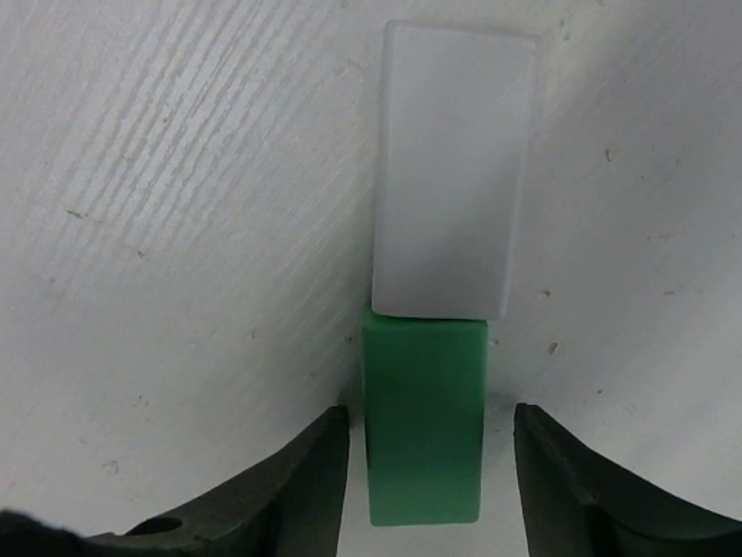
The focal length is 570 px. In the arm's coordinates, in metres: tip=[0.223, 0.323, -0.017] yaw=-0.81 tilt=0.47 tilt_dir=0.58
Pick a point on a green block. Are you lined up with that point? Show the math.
Green block: pixel (425, 419)
Where the gripper would land: (435, 402)
Error right in the picture ~ -0.003 m
Error up in the picture ~ 0.001 m
Picture right, in the arm's axes = (cos(yaw), sin(yaw)) = (cos(-0.81), sin(-0.81)) = (0.689, -0.724)
Picture up, in the arm's axes = (-sin(yaw), cos(yaw)) = (0.724, 0.689)
Move = error right * picture right + error up * picture up = -0.003 * (0.689, -0.724) + 0.001 * (0.724, 0.689) = (-0.001, 0.003) m
New position = tip + move = (0.223, 0.323) + (-0.001, 0.003) = (0.222, 0.326) m
Distance to move = sqrt((-0.001)**2 + 0.003**2) = 0.003 m
Lined up (within 0.02 m)? 0.003 < 0.02, so yes
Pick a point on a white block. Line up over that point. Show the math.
White block: pixel (449, 168)
Where the gripper would land: (435, 402)
Error right in the picture ~ 0.003 m
Error up in the picture ~ 0.060 m
Picture right, in the arm's axes = (cos(yaw), sin(yaw)) = (cos(-0.81), sin(-0.81)) = (0.689, -0.724)
Picture up, in the arm's axes = (-sin(yaw), cos(yaw)) = (0.724, 0.689)
Move = error right * picture right + error up * picture up = 0.003 * (0.689, -0.724) + 0.060 * (0.724, 0.689) = (0.046, 0.039) m
New position = tip + move = (0.223, 0.323) + (0.046, 0.039) = (0.269, 0.362) m
Distance to move = sqrt(0.046**2 + 0.039**2) = 0.060 m
Lined up before moving (within 0.02 m)? 0.060 >= 0.02, so no
